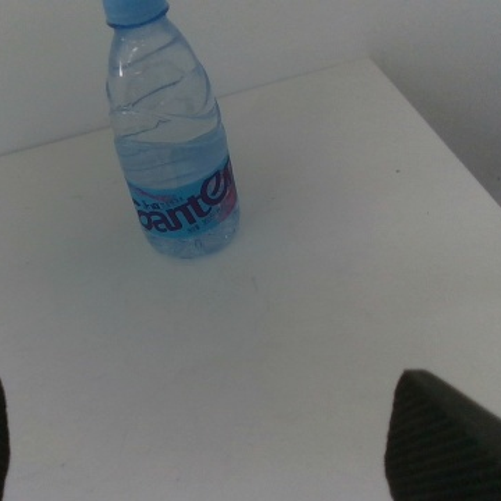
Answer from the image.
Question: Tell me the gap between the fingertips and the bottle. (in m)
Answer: Roughly 0.240 m

